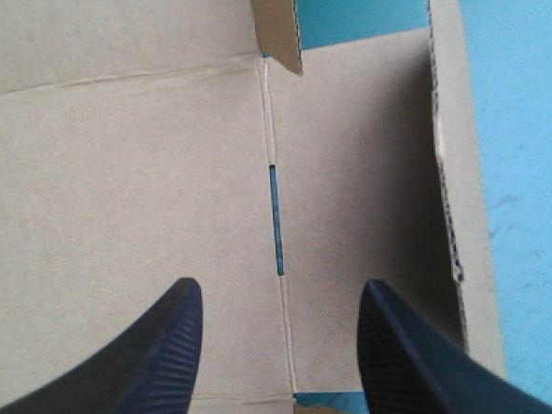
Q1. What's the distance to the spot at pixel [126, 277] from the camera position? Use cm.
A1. 26.3 centimeters.

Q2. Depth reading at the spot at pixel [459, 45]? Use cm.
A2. 22.4 centimeters.

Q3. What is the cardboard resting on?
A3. The cardboard is resting on a blue surface.

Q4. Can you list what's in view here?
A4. Cardboard, a flat surface, two gripper fingers

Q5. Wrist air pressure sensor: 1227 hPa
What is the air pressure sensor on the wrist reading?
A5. 1227 hPa

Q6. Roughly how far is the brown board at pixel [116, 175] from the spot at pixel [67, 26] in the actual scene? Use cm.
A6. 8.6 centimeters.

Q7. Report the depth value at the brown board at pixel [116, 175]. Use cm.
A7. 26.8 centimeters.

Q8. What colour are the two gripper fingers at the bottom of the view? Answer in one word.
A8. Black

